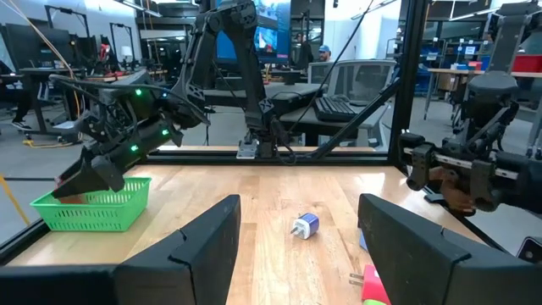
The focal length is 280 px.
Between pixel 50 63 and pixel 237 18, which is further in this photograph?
pixel 50 63

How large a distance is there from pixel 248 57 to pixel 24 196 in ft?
9.10

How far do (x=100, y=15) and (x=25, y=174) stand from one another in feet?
9.79

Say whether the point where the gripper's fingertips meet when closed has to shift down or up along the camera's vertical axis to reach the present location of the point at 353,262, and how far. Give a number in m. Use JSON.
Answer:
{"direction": "down", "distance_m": 0.137}

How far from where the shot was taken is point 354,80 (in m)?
1.70

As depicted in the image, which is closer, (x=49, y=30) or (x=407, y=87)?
(x=407, y=87)

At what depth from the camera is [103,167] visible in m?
0.41

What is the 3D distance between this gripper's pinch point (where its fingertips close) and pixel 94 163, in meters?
0.41

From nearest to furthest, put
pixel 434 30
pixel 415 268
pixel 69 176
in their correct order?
pixel 415 268, pixel 69 176, pixel 434 30

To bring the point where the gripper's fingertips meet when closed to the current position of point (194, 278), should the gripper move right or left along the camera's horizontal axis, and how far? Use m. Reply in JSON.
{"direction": "left", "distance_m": 0.028}

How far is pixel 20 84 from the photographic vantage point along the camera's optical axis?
3.59 m

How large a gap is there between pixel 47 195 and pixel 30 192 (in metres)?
2.66

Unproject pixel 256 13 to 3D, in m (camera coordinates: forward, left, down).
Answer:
(0.590, 0.037, -0.305)

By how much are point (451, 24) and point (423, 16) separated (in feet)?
16.17

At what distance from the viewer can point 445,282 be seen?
0.06m

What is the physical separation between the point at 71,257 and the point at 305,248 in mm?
348

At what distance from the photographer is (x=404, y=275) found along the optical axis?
0.08 meters

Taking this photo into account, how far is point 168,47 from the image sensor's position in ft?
16.15

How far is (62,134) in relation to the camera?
12.074 feet

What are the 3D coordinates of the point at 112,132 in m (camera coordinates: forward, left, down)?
(0.438, 0.259, -0.037)

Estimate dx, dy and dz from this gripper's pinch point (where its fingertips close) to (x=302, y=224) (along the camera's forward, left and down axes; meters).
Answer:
(0.338, -0.038, 0.093)

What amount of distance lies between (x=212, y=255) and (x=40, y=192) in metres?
3.12

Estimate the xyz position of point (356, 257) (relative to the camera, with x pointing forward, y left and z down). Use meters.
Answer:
(0.408, -0.125, 0.153)

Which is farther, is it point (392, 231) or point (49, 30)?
point (49, 30)

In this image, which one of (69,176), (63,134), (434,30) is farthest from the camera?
(434,30)

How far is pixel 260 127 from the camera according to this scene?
729 millimetres

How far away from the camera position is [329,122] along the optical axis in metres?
1.00
